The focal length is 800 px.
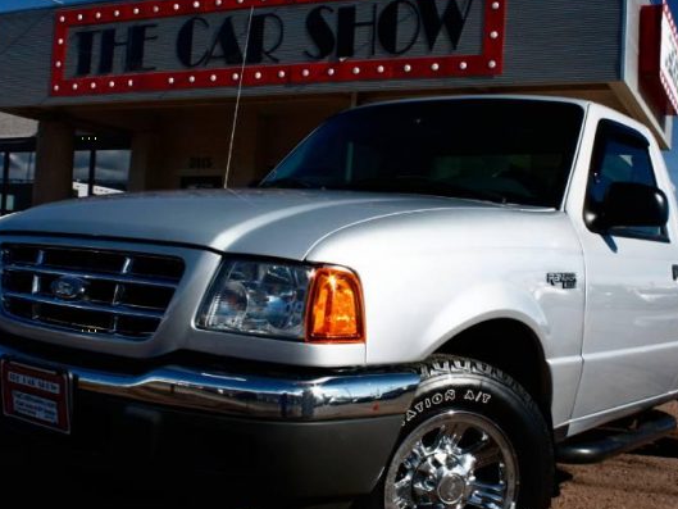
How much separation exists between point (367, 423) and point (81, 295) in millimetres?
940

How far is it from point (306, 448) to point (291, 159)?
2026 millimetres

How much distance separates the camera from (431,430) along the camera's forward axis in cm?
237

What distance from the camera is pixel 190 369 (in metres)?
2.09

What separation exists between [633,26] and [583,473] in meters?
7.73

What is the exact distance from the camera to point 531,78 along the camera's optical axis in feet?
33.7

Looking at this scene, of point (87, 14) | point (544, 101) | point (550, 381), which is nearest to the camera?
point (550, 381)

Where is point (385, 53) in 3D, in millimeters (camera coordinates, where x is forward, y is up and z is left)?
(11274, 2811, -645)

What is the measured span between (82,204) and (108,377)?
2.52ft

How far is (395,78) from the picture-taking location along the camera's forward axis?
11176mm

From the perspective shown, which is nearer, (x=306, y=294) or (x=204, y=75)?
(x=306, y=294)

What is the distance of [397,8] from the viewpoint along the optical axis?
1119 centimetres

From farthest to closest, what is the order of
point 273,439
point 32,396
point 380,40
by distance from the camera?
point 380,40 → point 32,396 → point 273,439

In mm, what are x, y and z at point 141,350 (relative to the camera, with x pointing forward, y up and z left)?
(2180, -261, 536)

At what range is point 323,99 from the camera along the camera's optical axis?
40.8ft

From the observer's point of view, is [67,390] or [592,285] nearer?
[67,390]

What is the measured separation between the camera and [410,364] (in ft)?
7.30

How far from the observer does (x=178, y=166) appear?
52.9 ft

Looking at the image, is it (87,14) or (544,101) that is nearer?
(544,101)

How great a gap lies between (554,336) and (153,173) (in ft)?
46.6

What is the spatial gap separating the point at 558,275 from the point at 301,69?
958cm

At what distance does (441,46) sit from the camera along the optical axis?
1092 cm

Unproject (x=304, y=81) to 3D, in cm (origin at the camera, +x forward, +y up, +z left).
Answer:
(1184, 254, 51)
